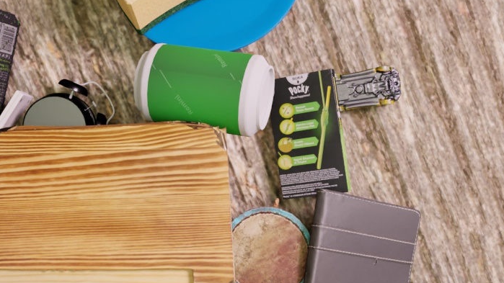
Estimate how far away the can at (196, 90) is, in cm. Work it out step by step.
Edges: (134, 82), (273, 97)
Actual size ≈ 15.4 cm
Apparent size = sqrt((273 - 134)^2 + (97 - 82)^2) = 140 px
Focal length ≈ 660 px
Depth = focal length * actual size / apparent size = 660 * 15.4 / 140 = 72.6 cm
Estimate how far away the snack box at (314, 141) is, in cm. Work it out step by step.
Edges: (297, 74), (312, 196)
Actual size ≈ 15.0 cm
Apparent size = sqrt((312 - 297)^2 + (196 - 74)^2) = 123 px
Depth = focal length * actual size / apparent size = 660 * 15.0 / 123 = 80.5 cm
